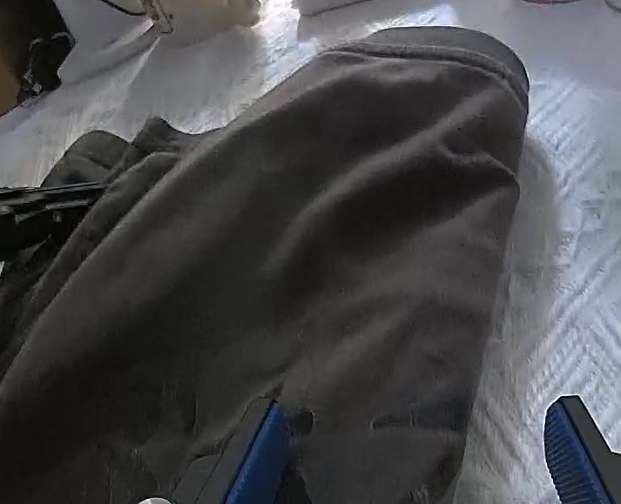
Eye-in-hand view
* **true distance the spot at pixel <168, 353> to the spot at pixel <460, 305>:** 8.8cm
* **distance between the spot at pixel <44, 406> and the spot at pixel <60, 440>:** 1.2cm
* **estimated depth of the spot at pixel <44, 406>:** 15.4cm
